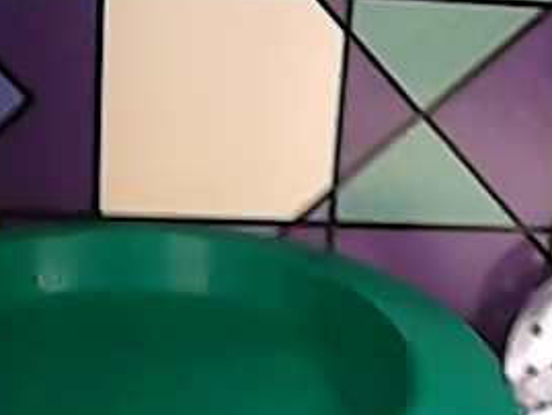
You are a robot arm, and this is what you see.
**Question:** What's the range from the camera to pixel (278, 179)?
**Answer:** 0.351 m

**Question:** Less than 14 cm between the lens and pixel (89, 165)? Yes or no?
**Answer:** no

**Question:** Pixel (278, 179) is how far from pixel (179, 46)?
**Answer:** 0.043 m

